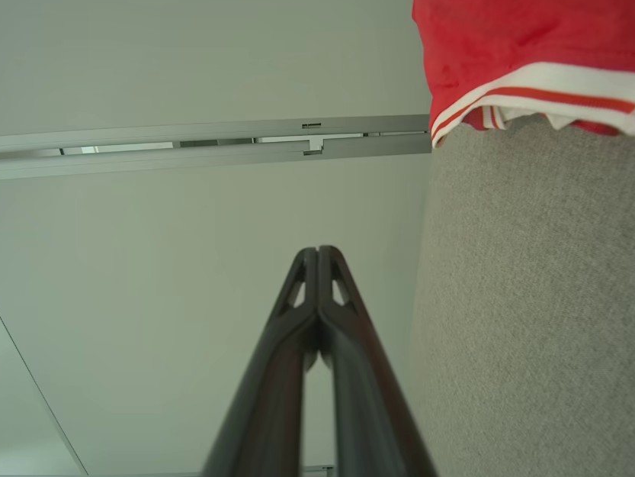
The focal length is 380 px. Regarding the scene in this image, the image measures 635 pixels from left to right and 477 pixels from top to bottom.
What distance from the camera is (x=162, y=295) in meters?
0.686

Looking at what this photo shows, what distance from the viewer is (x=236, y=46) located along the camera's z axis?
0.511 m

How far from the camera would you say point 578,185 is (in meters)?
0.168

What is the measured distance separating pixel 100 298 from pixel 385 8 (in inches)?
26.51

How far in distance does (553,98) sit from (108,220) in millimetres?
645

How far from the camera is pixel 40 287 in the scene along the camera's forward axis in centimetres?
66.8

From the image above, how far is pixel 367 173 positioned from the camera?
600mm

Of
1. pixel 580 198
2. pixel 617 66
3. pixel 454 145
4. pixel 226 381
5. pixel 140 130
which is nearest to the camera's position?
pixel 617 66

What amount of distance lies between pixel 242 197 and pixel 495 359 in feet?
1.479

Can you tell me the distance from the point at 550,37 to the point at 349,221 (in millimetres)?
515

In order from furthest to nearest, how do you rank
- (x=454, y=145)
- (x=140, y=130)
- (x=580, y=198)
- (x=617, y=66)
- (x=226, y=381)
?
(x=226, y=381), (x=140, y=130), (x=454, y=145), (x=580, y=198), (x=617, y=66)

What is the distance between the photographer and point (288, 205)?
2.021 ft

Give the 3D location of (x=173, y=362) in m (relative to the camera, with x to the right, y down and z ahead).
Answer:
(-0.291, 0.251, 0.764)

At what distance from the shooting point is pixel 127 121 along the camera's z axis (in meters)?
0.548

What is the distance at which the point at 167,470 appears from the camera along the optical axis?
934mm

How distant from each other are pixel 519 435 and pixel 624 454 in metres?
0.079

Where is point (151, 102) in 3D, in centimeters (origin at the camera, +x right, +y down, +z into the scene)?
(-24.3, -19.9, 53.8)

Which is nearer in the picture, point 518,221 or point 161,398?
point 518,221

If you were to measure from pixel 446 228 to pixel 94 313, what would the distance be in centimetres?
67.0

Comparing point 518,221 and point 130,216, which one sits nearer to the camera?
point 518,221

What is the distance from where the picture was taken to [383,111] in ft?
1.851

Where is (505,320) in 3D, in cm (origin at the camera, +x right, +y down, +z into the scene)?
(11.5, 5.0, 23.5)
